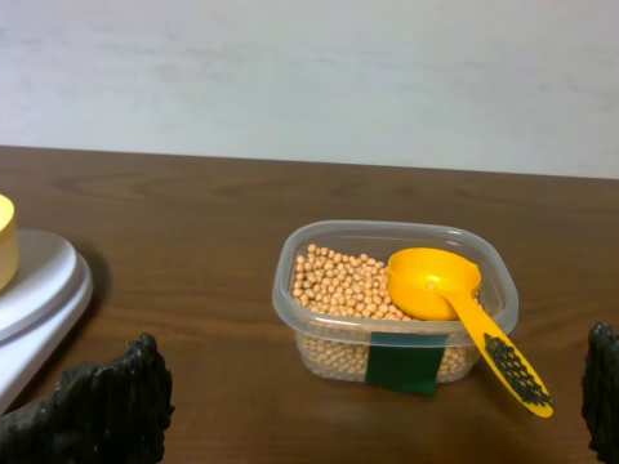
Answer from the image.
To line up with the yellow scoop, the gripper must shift right.
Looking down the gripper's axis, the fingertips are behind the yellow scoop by 17.4 centimetres.
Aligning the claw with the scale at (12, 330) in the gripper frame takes 22.9 centimetres to the left and 9.8 centimetres down.
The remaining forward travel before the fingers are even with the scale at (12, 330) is 14.2 centimetres.
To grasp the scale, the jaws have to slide left.
